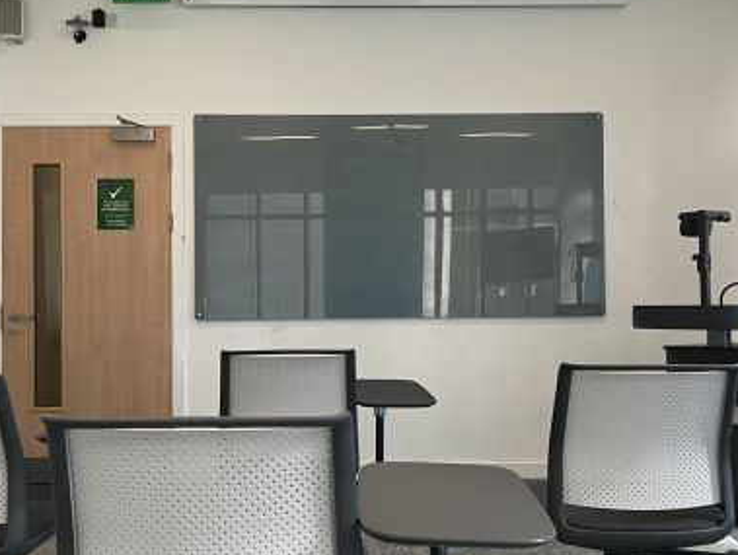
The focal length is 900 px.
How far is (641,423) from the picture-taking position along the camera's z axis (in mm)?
2309

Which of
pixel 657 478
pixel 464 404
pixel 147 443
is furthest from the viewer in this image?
pixel 464 404

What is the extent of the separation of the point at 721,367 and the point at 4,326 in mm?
4772

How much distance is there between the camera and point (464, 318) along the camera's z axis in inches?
227

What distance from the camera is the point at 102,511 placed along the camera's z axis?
4.77 feet

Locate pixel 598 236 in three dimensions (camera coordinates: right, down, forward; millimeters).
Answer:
(1482, -264, 5752)

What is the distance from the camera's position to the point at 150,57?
19.2ft

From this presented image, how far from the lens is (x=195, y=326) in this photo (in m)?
5.81

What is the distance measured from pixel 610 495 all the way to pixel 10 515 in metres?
1.50

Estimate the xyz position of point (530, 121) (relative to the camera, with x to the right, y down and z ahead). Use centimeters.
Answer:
(105, -101, 578)

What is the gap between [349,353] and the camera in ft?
10.2

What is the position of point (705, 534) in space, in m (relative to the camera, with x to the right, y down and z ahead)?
(0.87, 0.66, 2.31)

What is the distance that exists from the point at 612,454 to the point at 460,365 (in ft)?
11.2

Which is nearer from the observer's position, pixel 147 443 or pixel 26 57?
pixel 147 443

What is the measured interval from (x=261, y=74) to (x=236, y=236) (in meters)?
1.06

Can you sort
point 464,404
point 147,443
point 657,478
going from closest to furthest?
1. point 147,443
2. point 657,478
3. point 464,404

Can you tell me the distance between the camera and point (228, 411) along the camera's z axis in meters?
3.03

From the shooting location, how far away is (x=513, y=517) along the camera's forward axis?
1499 millimetres

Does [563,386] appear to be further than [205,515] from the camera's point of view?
Yes

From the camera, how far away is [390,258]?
577 cm

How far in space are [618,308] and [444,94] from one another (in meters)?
1.78

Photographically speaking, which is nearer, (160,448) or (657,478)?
(160,448)

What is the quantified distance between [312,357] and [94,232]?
127 inches
